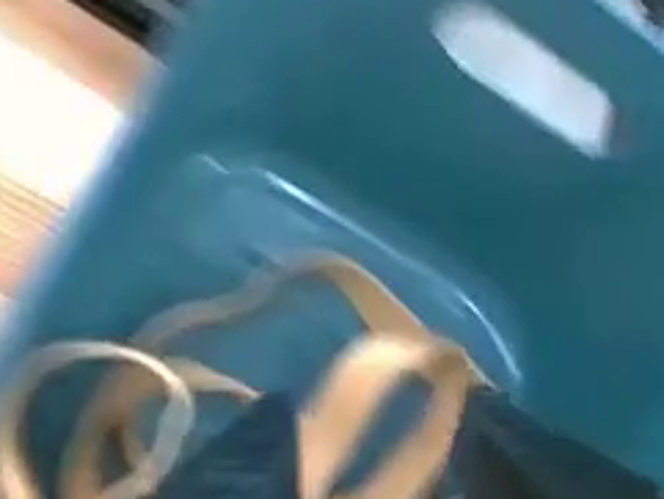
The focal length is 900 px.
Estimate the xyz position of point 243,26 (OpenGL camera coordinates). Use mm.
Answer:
(-22, 56, -227)

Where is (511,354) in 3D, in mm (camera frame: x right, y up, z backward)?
(62, -37, -313)

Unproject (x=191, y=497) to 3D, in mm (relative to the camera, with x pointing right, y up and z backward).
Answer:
(-12, -20, -73)

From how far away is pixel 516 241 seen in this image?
0.294 metres

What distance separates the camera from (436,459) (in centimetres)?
27.6

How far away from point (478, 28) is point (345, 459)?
13.1 cm

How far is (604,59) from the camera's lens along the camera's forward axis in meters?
0.233

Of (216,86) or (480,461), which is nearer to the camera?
(480,461)

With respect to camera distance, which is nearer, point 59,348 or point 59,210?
point 59,348

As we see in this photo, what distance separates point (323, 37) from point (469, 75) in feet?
0.138

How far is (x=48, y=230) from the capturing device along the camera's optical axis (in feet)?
0.867

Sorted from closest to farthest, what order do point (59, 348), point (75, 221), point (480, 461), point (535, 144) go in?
point (480, 461)
point (75, 221)
point (59, 348)
point (535, 144)

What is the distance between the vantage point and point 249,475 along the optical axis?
77mm

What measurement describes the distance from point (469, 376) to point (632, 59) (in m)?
0.116

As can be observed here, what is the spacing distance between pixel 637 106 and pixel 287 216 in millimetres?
112

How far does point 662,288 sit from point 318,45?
0.128 metres

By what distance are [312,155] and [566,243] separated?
0.278 ft

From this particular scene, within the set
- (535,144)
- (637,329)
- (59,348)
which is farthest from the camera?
(637,329)

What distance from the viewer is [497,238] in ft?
0.972

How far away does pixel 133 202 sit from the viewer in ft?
0.841

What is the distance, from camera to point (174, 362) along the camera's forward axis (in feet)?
0.863

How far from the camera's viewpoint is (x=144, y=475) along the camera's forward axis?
0.246 meters

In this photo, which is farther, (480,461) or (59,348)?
(59,348)
